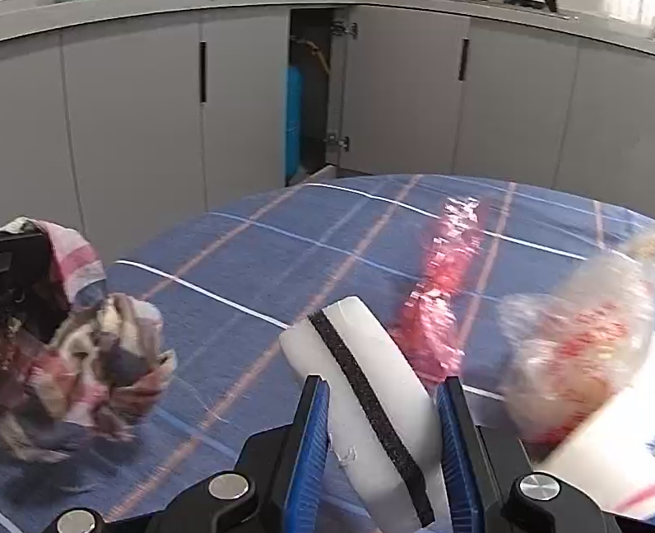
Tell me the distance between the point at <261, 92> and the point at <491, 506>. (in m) 1.452
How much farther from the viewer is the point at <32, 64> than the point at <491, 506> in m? 0.664
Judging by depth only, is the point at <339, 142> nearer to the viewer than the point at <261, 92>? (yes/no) No.
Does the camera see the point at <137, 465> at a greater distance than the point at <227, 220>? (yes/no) No.
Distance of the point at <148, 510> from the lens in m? 0.178
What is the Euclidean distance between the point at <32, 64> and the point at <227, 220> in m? 0.643
